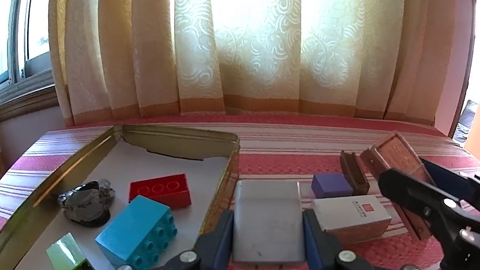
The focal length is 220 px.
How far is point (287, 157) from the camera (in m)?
0.328
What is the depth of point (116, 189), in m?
0.212
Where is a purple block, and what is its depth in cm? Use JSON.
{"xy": [331, 184], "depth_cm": 24.6}
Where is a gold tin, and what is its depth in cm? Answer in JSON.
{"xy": [222, 194], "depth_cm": 18.3}
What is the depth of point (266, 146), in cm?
35.2
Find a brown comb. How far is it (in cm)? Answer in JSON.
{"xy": [353, 171], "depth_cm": 28.3}
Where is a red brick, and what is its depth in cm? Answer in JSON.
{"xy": [160, 190], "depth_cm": 20.3}
